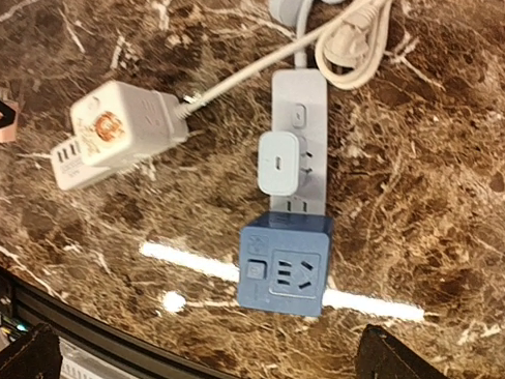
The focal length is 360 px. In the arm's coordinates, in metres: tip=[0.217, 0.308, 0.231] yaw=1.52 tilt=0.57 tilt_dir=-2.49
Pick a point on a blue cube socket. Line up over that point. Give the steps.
Blue cube socket: pixel (284, 246)
Going straight down, the gripper lands at: (292, 248)
Offset right in the picture ≈ -0.005 m
Offset up in the picture ≈ 0.000 m
Picture right, in the arm's axes = (cos(yaw), sin(yaw)) = (cos(1.52), sin(1.52)) = (0.051, 0.999)
Picture up, in the arm's axes = (-sin(yaw), cos(yaw)) = (-0.999, 0.051)
Move = offset right * picture right + offset up * picture up = -0.005 * (0.051, 0.999) + 0.000 * (-0.999, 0.051) = (0.000, -0.005) m
New position = tip + move = (0.217, 0.308) + (0.000, -0.005) = (0.217, 0.303) m
Length of the move = sqrt(0.000^2 + (-0.005)^2) = 0.005 m
Lined up already (within 0.02 m)? 0.005 < 0.02, so yes
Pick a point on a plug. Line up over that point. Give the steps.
Plug: pixel (125, 123)
Going straight down, the gripper lands at: (292, 248)
Offset right in the picture ≈ -0.120 m
Offset up in the picture ≈ 0.084 m
Picture right, in the arm's axes = (cos(yaw), sin(yaw)) = (cos(1.52), sin(1.52)) = (0.051, 0.999)
Picture up, in the arm's axes = (-sin(yaw), cos(yaw)) = (-0.999, 0.051)
Move = offset right * picture right + offset up * picture up = -0.120 * (0.051, 0.999) + 0.084 * (-0.999, 0.051) = (-0.090, -0.116) m
New position = tip + move = (0.217, 0.308) + (-0.090, -0.116) = (0.127, 0.192) m
Length of the move = sqrt((-0.090)^2 + (-0.116)^2) = 0.147 m
Lined up already (within 0.02 m)? 0.147 >= 0.02, so no
